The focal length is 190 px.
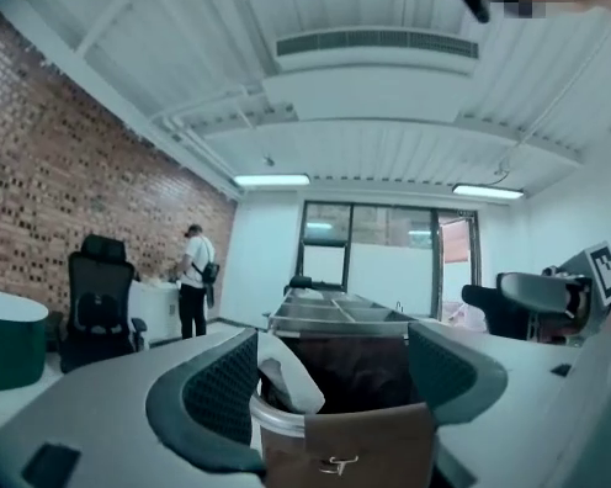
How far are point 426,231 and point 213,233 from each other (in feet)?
13.60

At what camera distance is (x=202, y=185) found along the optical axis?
9.916 feet

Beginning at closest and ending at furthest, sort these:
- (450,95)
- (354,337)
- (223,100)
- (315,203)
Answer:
(354,337) < (450,95) < (223,100) < (315,203)

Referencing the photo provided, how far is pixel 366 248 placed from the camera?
134.81 inches

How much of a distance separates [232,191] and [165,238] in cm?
161.5

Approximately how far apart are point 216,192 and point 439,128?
364.4cm

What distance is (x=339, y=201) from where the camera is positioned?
3654 millimetres

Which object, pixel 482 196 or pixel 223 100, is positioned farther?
pixel 482 196

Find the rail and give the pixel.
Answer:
(282, 423)

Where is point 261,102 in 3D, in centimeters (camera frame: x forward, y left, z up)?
(180.0, 55.0, 158.4)

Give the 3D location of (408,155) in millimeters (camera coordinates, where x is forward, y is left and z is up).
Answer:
(2280, -1479, 1305)

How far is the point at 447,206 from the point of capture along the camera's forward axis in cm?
299.3

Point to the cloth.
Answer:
(287, 376)

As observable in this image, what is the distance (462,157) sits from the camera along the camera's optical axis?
6.296 ft

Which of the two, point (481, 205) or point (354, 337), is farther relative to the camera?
point (481, 205)

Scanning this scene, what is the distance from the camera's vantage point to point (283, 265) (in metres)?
3.55

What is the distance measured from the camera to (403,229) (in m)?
3.31

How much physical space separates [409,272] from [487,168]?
90.68 inches

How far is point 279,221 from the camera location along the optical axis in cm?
373.4
